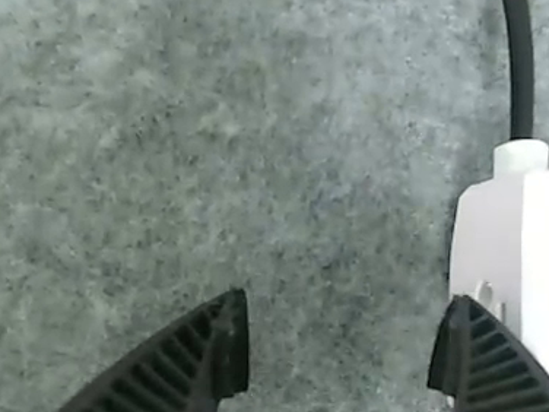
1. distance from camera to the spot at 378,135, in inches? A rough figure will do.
6 inches
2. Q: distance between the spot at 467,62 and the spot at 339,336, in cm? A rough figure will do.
7 centimeters
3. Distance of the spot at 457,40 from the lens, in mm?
157 millimeters
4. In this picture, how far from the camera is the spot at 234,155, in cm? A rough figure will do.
15 centimeters
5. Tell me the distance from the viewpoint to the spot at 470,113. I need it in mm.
155 millimeters
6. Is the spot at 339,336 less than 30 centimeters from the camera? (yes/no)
yes
